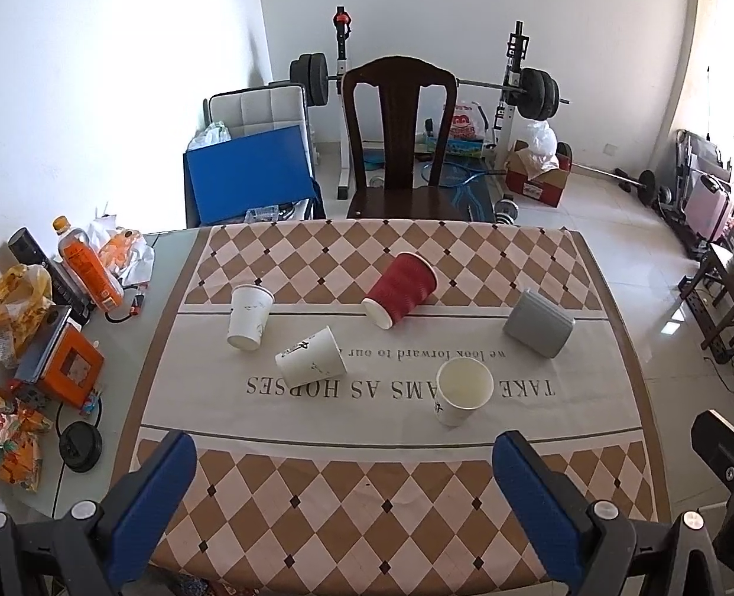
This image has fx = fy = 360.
> How far off is the spot at pixel column 125, row 263 from whoever took this picture? I need it in mm. No need to be exact.
Around 678 millimetres
> I want to know how far the table at column 387, row 524 is from the camera. I need it in mm. No need to be exact.
Around 391 millimetres
> Give me the depth of the spot at pixel column 252, row 319. I need it in mm. No need to be exact.
Around 537 millimetres
> Which of the spot at pixel column 49, row 238 and the spot at pixel column 577, row 192 is the camera farther from?
The spot at pixel column 577, row 192
> What is the true 3D distance from the spot at pixel column 252, row 319 to the table at column 387, row 524? I need it in mm. No need to be exact.
Around 355 millimetres
> What's farther from the viewpoint: the spot at pixel column 459, row 258 or the spot at pixel column 229, row 66?
The spot at pixel column 229, row 66
> How far is the spot at pixel column 577, row 192 located from the spot at pixel column 125, row 263? I need it in mm. No need to be exact.
Around 2657 millimetres
> How far is the spot at pixel column 266, row 111 from where the picture was taken? I need it in mm. No need to be exact.
Around 1253 millimetres
